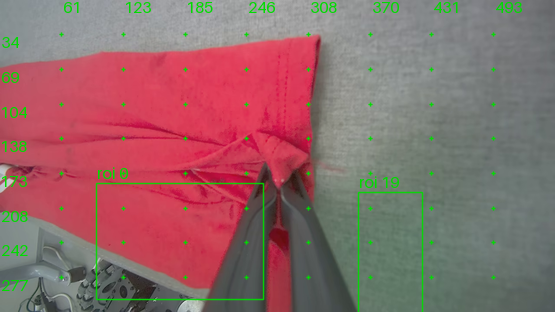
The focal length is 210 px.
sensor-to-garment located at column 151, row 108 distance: 12.9 centimetres
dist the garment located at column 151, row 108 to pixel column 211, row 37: 5.6 centimetres
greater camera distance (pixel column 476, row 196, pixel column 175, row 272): pixel column 175, row 272
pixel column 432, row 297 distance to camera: 8.3 centimetres
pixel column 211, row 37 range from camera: 11.6 centimetres
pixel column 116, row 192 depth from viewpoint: 14.9 centimetres
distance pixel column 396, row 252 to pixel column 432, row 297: 2.3 centimetres
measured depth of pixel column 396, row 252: 8.7 centimetres
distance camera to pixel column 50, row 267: 65.5 centimetres
